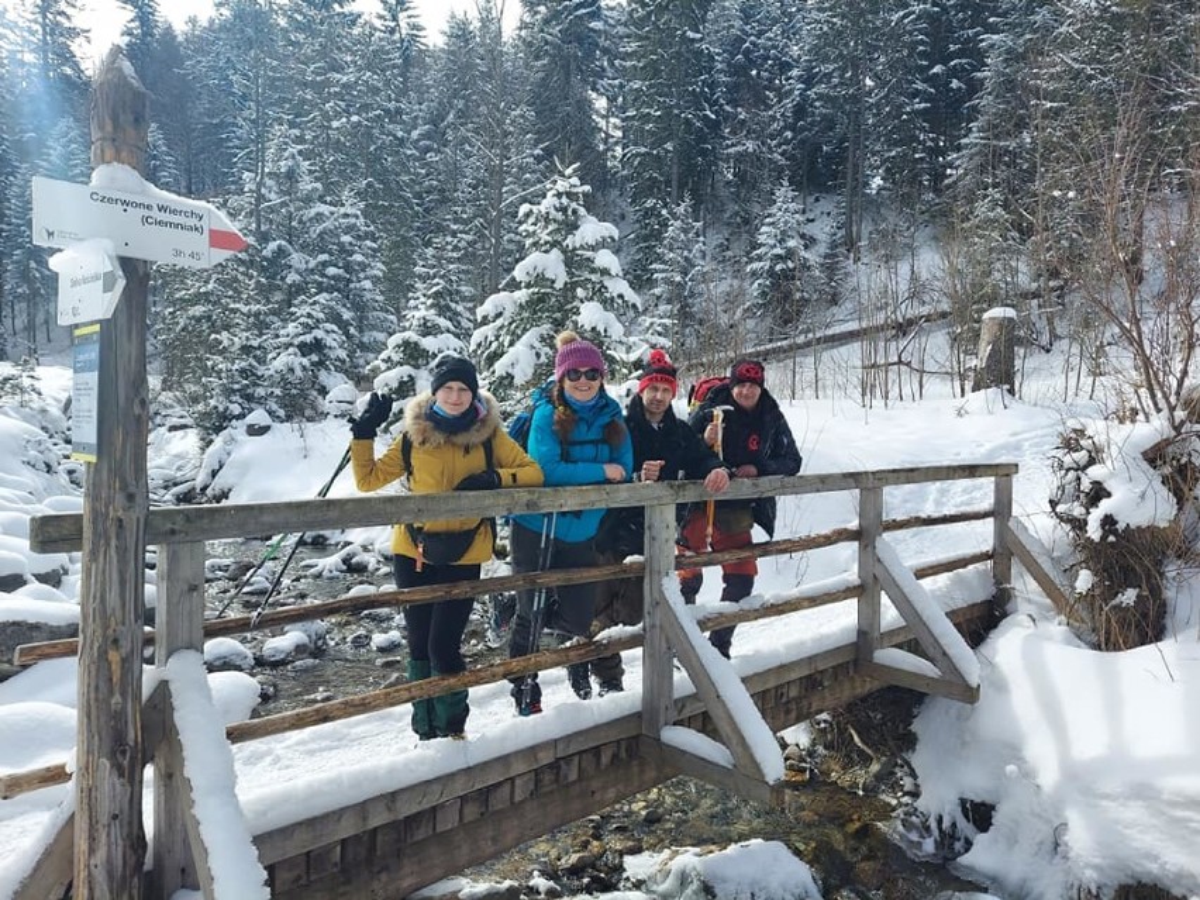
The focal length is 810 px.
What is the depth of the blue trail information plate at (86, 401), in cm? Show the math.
Endpoints: (86, 325), (82, 462)
Physical size ≈ 38.1 cm
Size in pixels = √((86 − 82)² + (462 − 325)²) = 137 px
Depth = focal length × physical size / size in pixels = 810 × 38.1 / 137 = 225.3 cm
